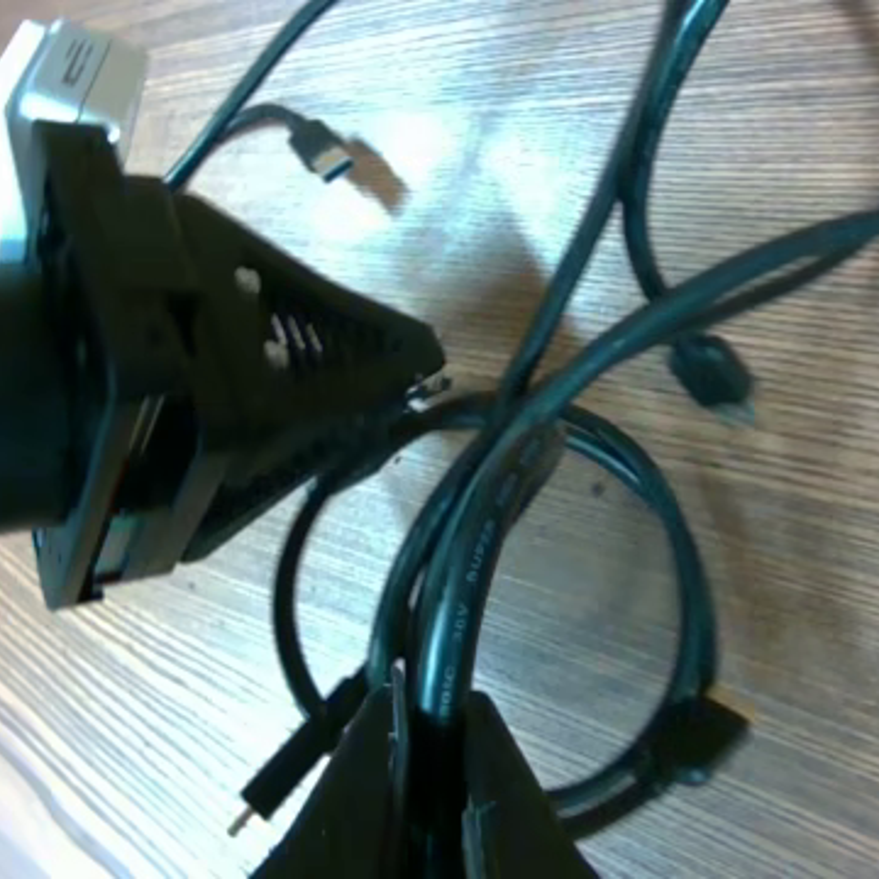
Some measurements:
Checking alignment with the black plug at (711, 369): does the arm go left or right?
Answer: Right
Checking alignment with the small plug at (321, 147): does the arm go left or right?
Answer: Left
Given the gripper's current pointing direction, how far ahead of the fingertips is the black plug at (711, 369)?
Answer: 13.6cm
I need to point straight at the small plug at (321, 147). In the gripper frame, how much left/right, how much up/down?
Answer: Left by 4.5cm / up by 4.7cm
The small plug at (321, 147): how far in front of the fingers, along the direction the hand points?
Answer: 24.9cm
